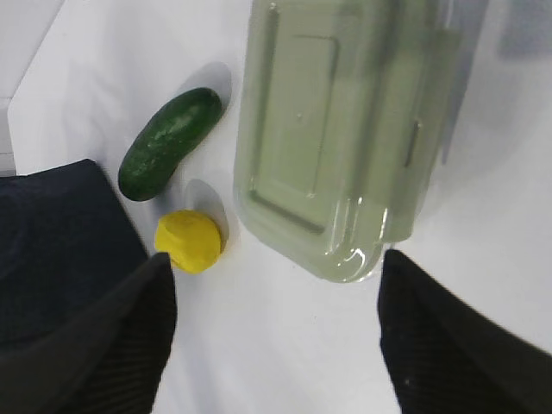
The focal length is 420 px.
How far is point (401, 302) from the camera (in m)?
0.10
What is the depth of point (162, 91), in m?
0.41
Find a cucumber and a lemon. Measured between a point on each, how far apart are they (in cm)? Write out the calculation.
Cucumber: at (185, 121), depth ≈ 32.5 cm
Lemon: at (186, 233), depth ≈ 33.3 cm
Gap in the image plane ≈ 8.7 cm
Depth gap = 33.3 - 32.5 = 0.8 cm
Distance = sqrt(gap in the image plane^2 + depth gap^2) = sqrt(8.7^2 + 0.8^2) = 8.7 cm
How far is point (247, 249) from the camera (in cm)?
33.2
